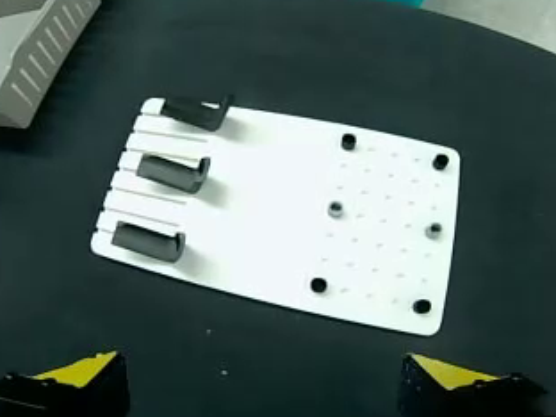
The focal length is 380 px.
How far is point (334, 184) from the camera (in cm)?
29.9
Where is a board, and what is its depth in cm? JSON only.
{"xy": [384, 220], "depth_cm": 28.6}
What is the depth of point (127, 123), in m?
0.354
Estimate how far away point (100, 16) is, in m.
0.419
